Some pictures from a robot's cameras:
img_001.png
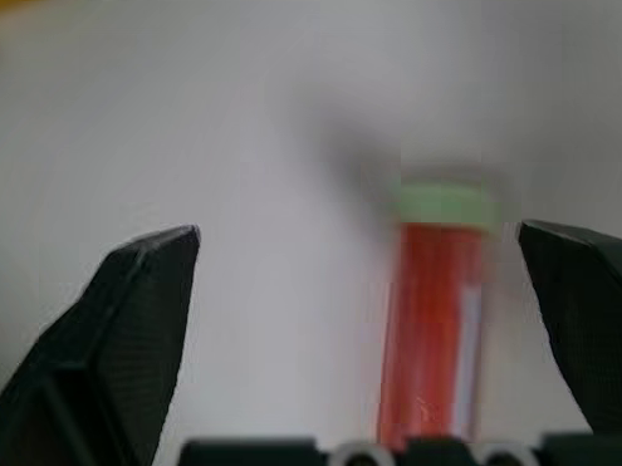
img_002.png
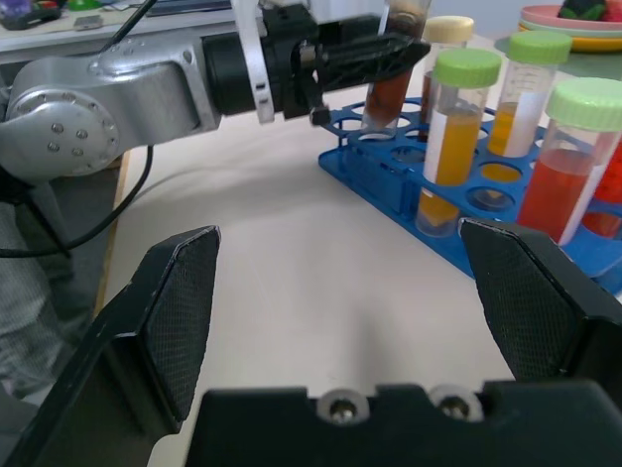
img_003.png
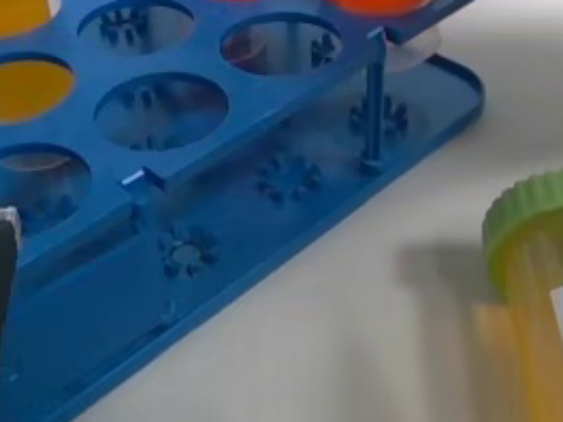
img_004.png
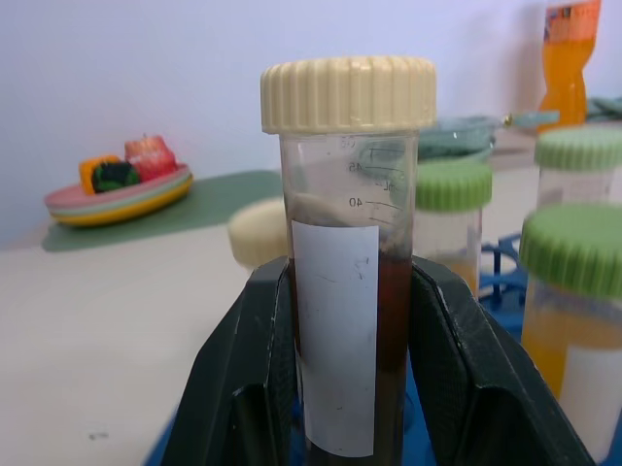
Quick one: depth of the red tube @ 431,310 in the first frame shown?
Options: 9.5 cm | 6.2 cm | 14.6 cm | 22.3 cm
14.6 cm
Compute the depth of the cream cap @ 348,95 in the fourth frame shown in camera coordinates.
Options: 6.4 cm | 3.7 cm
6.4 cm
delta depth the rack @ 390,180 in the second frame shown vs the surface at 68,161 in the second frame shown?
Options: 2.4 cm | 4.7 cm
4.7 cm
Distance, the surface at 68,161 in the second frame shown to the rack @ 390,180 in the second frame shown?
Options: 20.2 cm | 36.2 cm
20.2 cm
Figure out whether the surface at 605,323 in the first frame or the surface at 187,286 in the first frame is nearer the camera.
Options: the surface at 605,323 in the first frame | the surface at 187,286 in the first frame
the surface at 605,323 in the first frame
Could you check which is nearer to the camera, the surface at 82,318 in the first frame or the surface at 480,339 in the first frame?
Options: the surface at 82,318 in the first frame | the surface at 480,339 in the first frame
the surface at 82,318 in the first frame
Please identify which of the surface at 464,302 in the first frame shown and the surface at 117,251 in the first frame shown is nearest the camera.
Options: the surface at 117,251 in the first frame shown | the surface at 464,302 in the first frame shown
the surface at 117,251 in the first frame shown
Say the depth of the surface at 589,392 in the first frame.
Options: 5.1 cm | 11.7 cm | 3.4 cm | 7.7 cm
7.7 cm
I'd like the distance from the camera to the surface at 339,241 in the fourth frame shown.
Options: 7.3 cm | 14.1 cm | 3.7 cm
7.3 cm
